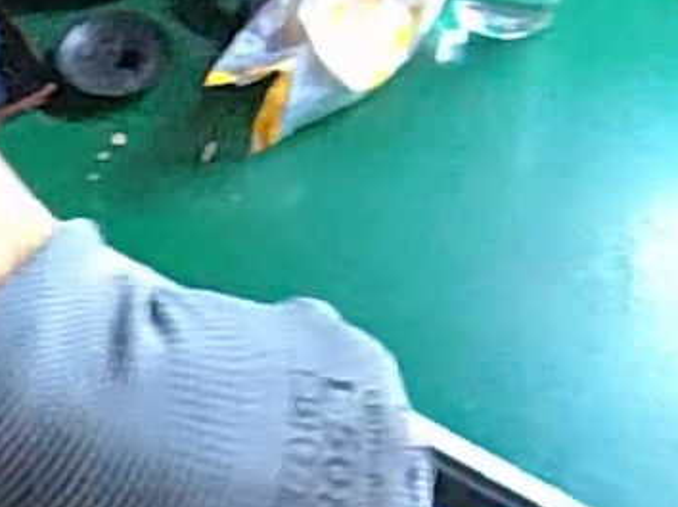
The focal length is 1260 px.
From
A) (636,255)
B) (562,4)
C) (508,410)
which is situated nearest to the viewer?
(508,410)

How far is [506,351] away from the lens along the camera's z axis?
59.4 centimetres

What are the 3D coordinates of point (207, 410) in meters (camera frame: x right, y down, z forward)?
(-0.025, 0.030, 0.240)

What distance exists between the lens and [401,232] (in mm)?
625

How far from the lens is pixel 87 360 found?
0.235 metres

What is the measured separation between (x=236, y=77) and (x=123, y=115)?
8.5 centimetres

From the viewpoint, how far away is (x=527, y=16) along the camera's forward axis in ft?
2.330

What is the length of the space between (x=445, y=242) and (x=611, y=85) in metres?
0.145

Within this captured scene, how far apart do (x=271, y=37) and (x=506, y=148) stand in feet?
0.460

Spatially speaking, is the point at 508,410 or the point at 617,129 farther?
the point at 617,129

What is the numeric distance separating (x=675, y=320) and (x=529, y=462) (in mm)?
111

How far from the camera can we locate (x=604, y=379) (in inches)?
23.18

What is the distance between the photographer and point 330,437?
246mm

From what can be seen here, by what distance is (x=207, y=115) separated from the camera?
656 millimetres

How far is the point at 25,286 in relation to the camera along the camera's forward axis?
23.7 cm

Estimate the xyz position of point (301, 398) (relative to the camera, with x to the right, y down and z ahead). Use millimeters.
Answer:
(-7, 28, 248)

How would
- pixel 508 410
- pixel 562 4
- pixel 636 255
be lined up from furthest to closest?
pixel 562 4, pixel 636 255, pixel 508 410

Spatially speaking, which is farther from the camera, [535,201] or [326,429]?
[535,201]

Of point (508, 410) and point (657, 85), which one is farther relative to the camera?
point (657, 85)

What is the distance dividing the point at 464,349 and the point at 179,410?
36.5cm

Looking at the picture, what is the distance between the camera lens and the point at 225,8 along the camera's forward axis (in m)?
0.695

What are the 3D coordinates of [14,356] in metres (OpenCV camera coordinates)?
(-0.059, 0.019, 0.230)

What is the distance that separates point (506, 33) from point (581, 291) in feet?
0.566
